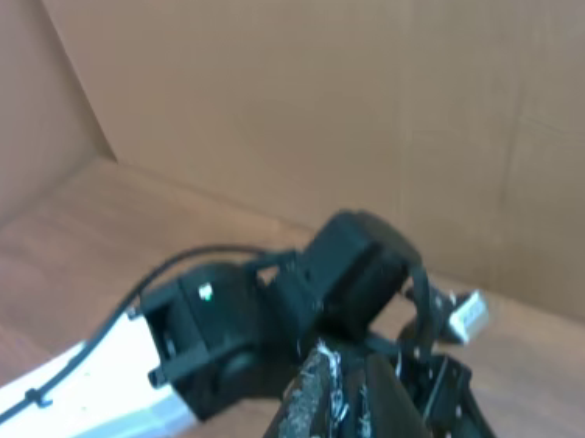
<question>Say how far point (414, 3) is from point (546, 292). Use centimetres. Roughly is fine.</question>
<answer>Roughly 44 centimetres in a straight line.</answer>
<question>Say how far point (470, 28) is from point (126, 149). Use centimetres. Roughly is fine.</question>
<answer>Roughly 79 centimetres in a straight line.</answer>
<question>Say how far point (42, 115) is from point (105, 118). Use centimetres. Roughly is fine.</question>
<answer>Roughly 12 centimetres in a straight line.</answer>
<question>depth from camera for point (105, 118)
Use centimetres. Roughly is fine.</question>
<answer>Approximately 106 centimetres.</answer>
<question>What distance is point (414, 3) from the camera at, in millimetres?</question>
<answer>Roughly 519 millimetres.</answer>
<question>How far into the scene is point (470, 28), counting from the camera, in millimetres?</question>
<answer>About 501 millimetres.</answer>
